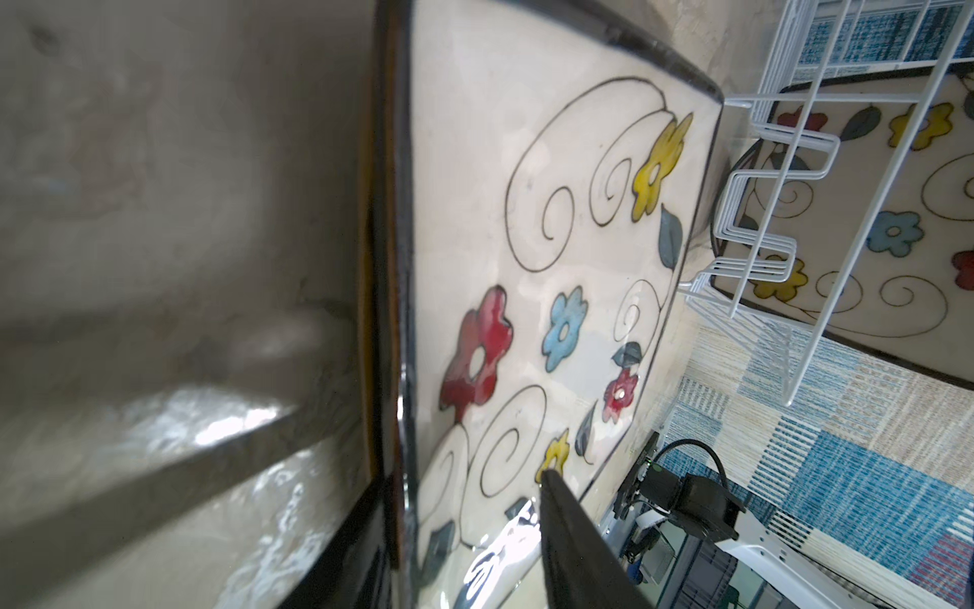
Input: How far should the fingers shift up or down, in the wrist frame, to be in line with the square flower plate seen at (543, 125)?
A: up: 0.09 m B: down: 0.09 m
Output: A
Input: At what distance from the camera does the square flower plate seen at (543, 125) appear?
A: 0.02 m B: 0.08 m C: 0.04 m
Output: B
Input: Would you say the square flower plate seen at (543, 125) is left or right of the gripper?
A: right B: left
Output: A
